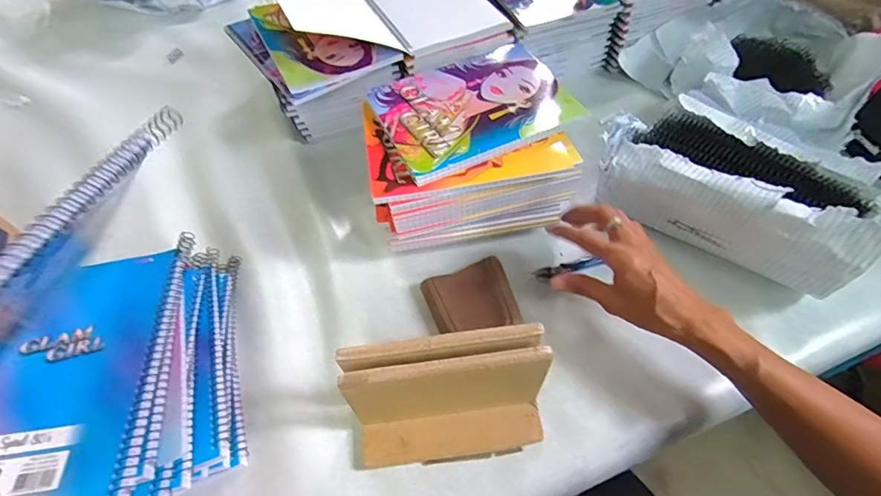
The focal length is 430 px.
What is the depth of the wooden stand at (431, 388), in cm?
34.8
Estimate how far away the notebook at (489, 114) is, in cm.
46.1
